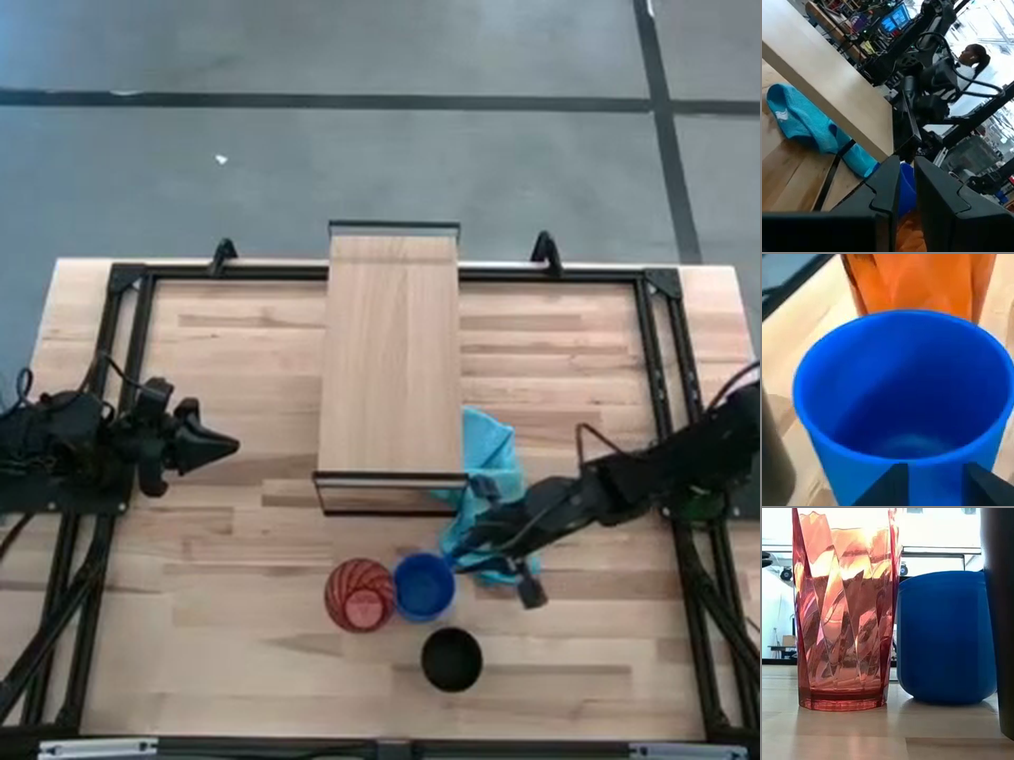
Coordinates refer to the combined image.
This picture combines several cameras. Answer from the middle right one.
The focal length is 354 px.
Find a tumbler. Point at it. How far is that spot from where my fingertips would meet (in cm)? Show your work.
Where the fingertips would meet: pixel (939, 476), depth ≈ 10.9 cm
Tumbler: pixel (921, 264), depth ≈ 16.2 cm
Ahead = object depth − fingertip depth = 16.2 − 10.9 = 5.3 cm
Right of the fingertips ≈ -0.3 cm
Down from the fingertips ≈ -8.9 cm
Straight-line distance = √(ahead² + right² + down²) = √(5.3² + (-0.3)² + (-8.9)²) = 10.4 cm
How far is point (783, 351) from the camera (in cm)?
30.2
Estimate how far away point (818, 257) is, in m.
0.419
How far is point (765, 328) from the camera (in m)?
0.324
